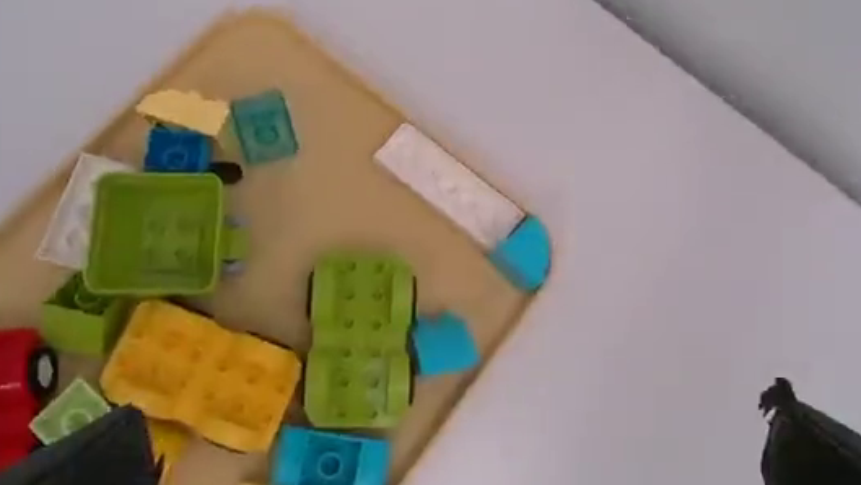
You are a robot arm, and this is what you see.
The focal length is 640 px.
I need to move sideways to line up with the tray seen at (314, 194), and the move is 89 mm left.
